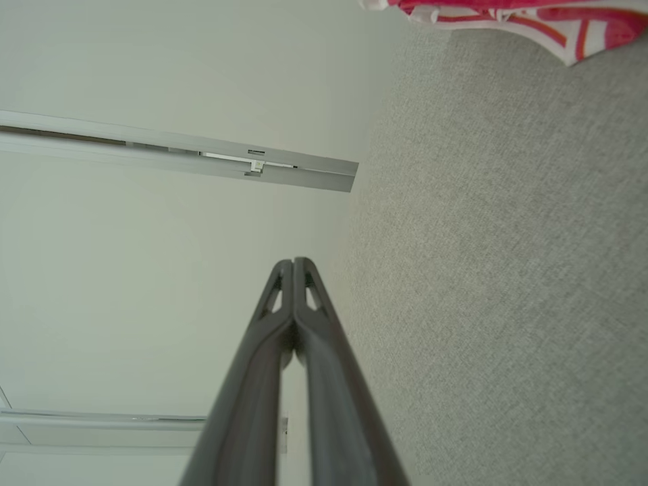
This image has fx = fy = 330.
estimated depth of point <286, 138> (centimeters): 69.6
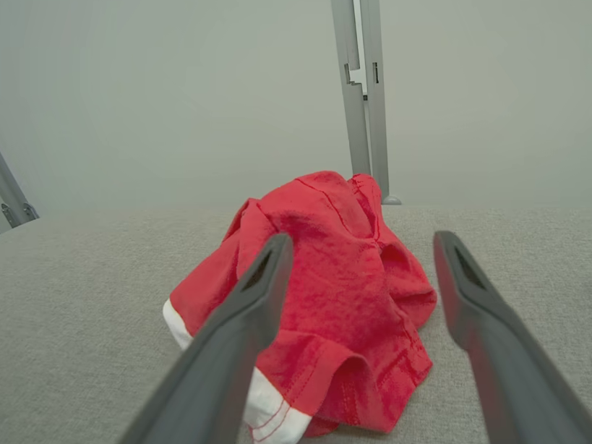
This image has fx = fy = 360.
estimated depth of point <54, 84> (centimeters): 89.5
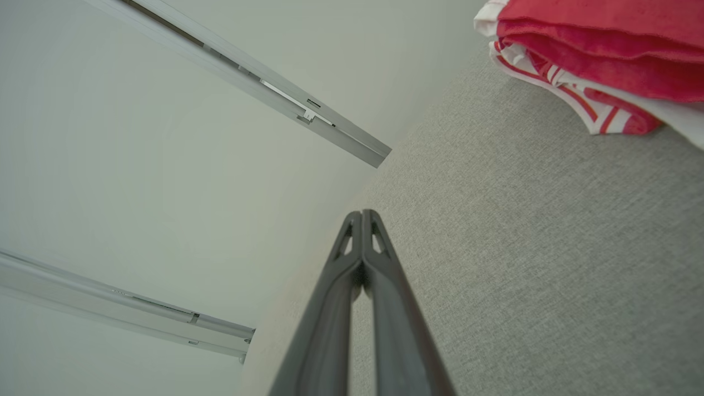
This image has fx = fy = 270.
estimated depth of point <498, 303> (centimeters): 17.3
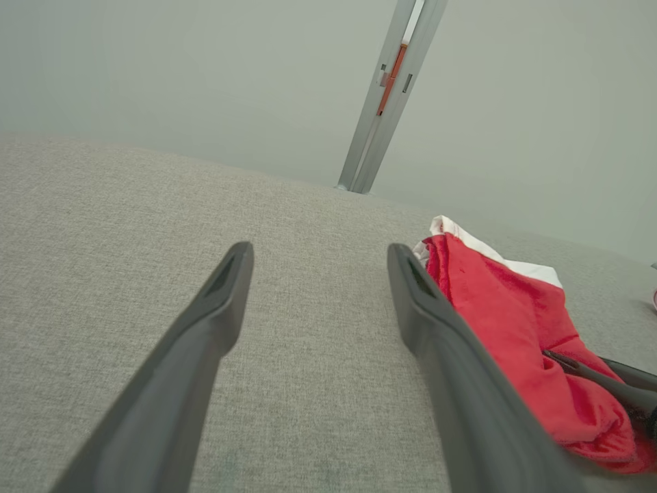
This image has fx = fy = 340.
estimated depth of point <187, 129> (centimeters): 66.7
